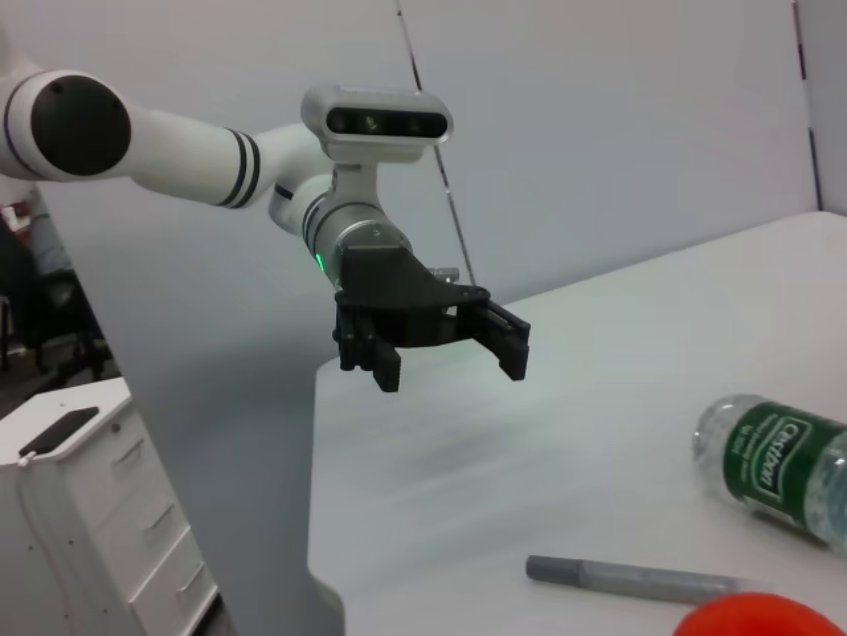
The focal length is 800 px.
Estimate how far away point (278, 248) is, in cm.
86.1
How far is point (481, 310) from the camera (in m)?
0.51
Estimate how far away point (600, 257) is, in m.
0.93
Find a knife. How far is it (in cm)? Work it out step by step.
Pixel: (635, 578)
Opposite edges: (643, 598), (647, 567)
Apparent size = sqrt((647 - 643)^2 + (598 - 567)^2) = 31 px
True size ≈ 1.6 cm
Depth = focal length * true size / apparent size = 800 * 1.6 / 31 = 41.3 cm
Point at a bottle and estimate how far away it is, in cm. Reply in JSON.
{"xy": [781, 464], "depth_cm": 41.5}
